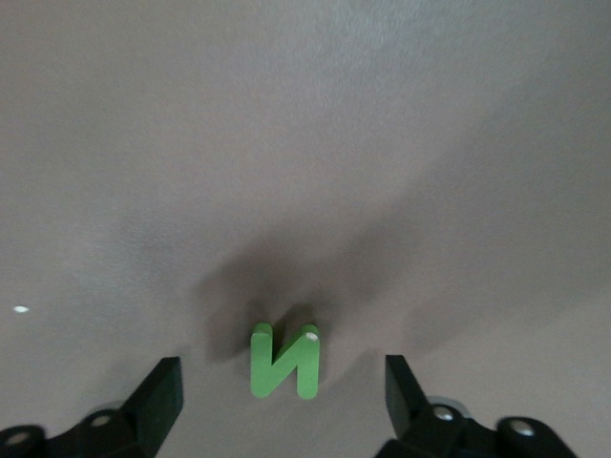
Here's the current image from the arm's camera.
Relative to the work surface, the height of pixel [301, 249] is 0cm.
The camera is 15cm above the work surface.
